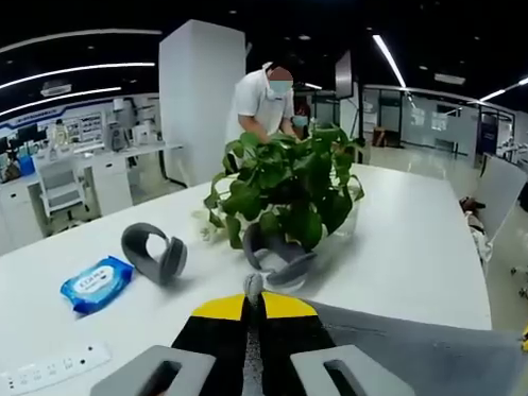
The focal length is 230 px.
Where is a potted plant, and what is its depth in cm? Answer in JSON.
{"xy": [292, 187], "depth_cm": 44.0}
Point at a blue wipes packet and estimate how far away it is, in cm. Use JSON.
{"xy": [96, 286], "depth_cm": 34.8}
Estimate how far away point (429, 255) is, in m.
0.465
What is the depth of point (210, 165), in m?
3.089
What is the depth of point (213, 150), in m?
3.070
